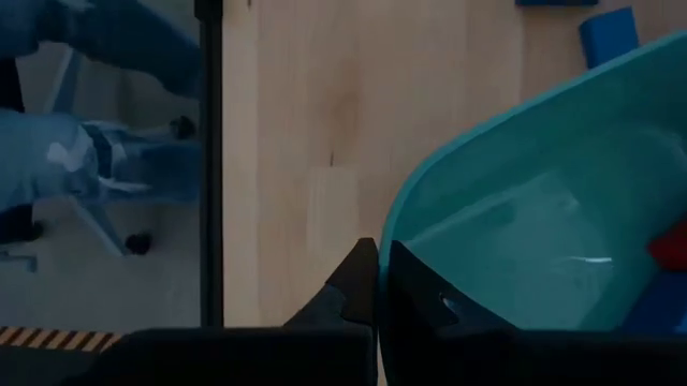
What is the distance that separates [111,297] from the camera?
3.699 ft

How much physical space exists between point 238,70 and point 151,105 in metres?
0.971

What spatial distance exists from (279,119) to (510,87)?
7.47 inches

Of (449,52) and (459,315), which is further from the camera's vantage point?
(449,52)

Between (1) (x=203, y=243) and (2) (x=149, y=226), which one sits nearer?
(1) (x=203, y=243)

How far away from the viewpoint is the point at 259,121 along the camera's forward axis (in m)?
0.299

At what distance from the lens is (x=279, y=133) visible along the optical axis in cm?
29.7

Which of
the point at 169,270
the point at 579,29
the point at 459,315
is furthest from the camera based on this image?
the point at 169,270

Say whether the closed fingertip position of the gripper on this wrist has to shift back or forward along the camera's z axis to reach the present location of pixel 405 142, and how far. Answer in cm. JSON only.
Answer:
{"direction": "forward", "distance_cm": 17.6}

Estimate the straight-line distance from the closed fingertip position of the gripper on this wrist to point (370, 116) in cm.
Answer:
19.8

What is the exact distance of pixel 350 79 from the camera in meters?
0.290

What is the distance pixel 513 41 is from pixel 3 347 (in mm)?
1699

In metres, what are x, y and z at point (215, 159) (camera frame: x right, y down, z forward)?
(-0.115, -0.031, 0.304)

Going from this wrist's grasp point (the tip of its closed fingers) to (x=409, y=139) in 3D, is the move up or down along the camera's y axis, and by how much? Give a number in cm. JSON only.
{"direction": "up", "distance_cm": 6.3}

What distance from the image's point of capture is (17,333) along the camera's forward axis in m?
1.171

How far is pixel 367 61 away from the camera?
0.288 m

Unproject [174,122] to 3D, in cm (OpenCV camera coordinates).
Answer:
(-53.7, -22.4, 108.1)

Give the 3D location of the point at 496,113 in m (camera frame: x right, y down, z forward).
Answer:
(0.120, -0.065, 0.276)

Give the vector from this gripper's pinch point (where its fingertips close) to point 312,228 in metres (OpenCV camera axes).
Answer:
(-0.039, 0.011, 0.186)

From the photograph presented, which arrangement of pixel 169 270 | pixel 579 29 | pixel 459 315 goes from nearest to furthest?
pixel 459 315
pixel 579 29
pixel 169 270

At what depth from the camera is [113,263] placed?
1.124 meters

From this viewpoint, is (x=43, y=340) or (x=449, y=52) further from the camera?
(x=43, y=340)

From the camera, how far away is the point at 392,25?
28.5 cm

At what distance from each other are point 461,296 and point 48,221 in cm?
147.3

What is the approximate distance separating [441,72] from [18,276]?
60.00 inches

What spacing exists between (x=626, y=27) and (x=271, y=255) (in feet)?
1.068

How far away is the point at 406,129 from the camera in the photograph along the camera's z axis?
0.285m
